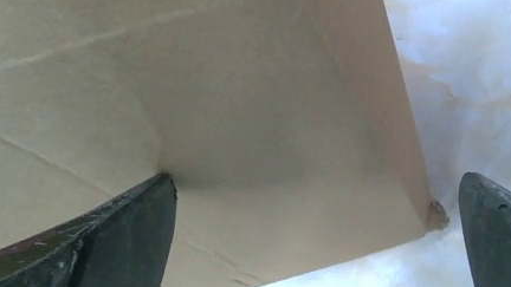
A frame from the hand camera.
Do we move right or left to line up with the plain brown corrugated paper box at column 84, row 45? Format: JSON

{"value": "left"}

